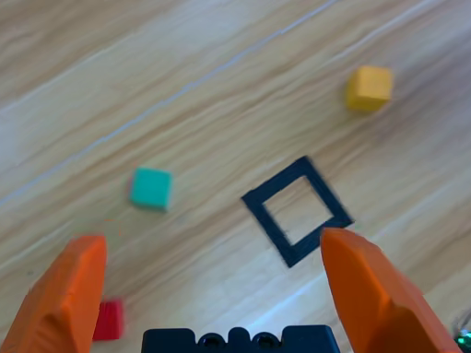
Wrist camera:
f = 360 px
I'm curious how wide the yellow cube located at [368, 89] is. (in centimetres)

5.2 cm

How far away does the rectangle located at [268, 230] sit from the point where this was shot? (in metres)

0.437 m

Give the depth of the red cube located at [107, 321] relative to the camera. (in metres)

0.384 m

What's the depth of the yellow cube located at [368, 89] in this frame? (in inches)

16.7 in

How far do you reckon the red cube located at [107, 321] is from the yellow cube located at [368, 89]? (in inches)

15.7 in

